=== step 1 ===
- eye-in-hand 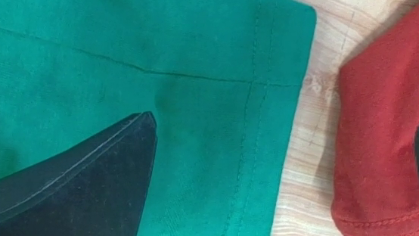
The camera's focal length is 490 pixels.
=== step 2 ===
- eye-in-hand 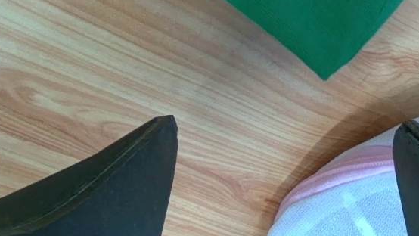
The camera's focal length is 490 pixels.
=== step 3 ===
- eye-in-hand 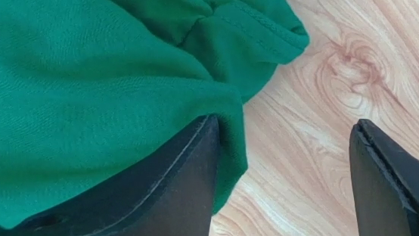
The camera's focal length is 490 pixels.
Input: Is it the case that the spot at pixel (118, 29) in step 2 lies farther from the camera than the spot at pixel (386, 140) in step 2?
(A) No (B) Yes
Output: (A)
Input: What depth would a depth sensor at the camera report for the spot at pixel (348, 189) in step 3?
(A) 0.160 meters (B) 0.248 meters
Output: (B)
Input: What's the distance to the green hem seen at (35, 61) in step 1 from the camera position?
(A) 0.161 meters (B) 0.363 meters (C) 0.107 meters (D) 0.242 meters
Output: (A)
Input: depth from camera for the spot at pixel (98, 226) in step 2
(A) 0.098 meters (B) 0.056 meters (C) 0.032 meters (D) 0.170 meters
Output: (A)
